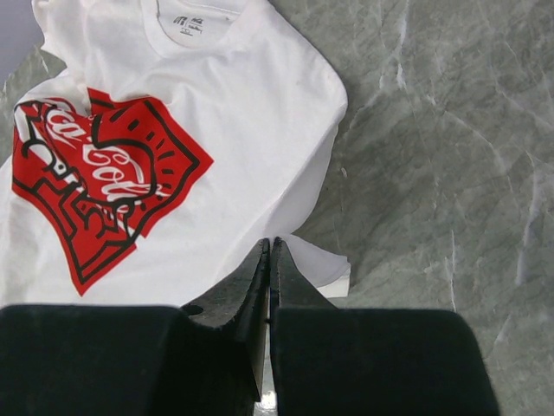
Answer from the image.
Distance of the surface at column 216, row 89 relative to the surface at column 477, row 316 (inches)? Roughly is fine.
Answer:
A string stretched from the surface at column 477, row 316 to the surface at column 216, row 89 would measure 12 inches.
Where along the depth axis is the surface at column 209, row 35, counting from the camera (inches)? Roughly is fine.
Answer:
The surface at column 209, row 35 lies at roughly 15 inches from the camera.
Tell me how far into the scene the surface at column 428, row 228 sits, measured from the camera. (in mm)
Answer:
The camera sees the surface at column 428, row 228 at a depth of 272 millimeters.
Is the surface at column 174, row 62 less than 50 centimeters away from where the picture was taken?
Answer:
Yep.
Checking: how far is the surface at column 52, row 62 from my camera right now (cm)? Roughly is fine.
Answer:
The distance from the camera to the surface at column 52, row 62 is 49 centimeters.
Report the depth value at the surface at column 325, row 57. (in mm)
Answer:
The z-distance from the camera to the surface at column 325, row 57 is 315 millimeters.
